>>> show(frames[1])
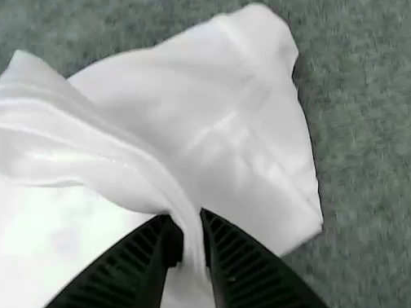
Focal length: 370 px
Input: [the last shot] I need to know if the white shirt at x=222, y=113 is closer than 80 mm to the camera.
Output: No
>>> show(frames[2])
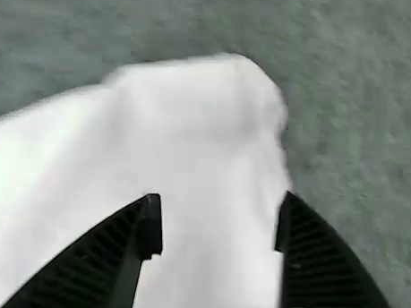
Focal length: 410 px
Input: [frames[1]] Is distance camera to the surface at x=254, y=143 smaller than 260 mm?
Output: Yes
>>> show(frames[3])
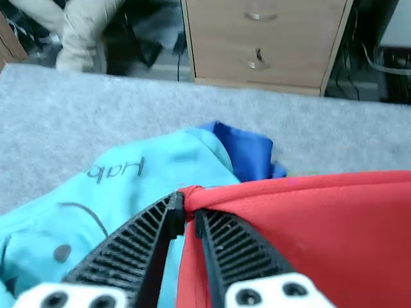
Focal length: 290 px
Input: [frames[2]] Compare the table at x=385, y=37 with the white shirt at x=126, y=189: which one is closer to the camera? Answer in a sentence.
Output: That would be the white shirt.
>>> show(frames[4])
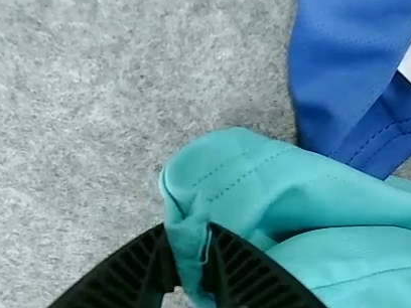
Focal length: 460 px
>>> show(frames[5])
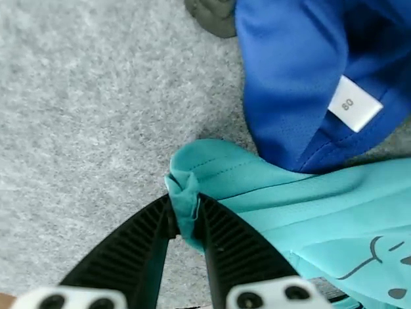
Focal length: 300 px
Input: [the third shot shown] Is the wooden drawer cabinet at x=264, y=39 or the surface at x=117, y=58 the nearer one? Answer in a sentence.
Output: The wooden drawer cabinet at x=264, y=39 sits closer.
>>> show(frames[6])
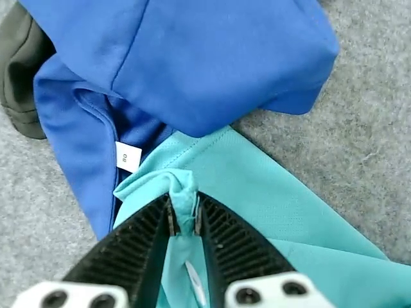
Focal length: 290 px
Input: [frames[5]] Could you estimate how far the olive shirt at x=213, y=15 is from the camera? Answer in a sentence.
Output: I'd estimate 104 mm.
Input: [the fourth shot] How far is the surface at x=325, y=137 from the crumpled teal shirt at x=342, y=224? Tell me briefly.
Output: About 32 mm, straight-line.
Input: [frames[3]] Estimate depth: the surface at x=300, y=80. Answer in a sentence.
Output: I'd say 971 mm.
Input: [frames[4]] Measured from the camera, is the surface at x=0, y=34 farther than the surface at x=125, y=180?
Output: No
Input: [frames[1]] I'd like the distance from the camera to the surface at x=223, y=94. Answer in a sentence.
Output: It's about 198 mm away.
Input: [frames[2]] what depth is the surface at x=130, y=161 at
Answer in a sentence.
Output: That's 202 mm.
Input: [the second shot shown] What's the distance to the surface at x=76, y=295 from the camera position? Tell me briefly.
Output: About 86 mm from the camera.
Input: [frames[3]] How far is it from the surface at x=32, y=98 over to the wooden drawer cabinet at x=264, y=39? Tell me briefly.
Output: roughly 693 mm
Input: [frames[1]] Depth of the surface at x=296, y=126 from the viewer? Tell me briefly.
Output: Roughly 204 mm.
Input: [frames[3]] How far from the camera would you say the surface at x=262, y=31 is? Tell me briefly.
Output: Somewhere near 893 mm.
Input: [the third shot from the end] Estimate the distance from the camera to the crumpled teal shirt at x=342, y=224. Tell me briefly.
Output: 161 mm.
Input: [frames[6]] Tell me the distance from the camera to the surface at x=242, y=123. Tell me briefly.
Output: Depth: 181 mm.
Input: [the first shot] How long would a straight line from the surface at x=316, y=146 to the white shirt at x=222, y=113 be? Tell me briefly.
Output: About 62 mm, straight-line.
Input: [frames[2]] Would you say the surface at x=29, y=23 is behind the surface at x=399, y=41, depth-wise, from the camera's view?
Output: No
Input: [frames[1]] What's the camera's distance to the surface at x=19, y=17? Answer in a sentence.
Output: That's 201 mm.
